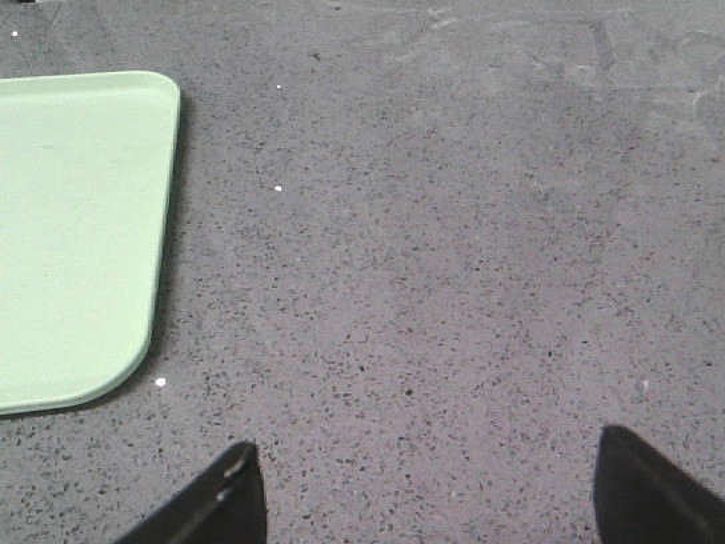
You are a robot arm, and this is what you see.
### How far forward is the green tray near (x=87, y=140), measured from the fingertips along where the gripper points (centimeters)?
The green tray is 33.8 centimetres ahead.

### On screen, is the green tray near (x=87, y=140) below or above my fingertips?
In the picture, the green tray near (x=87, y=140) is above the fingertips.

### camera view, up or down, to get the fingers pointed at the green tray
Up from the camera's view.

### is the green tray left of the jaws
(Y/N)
Y

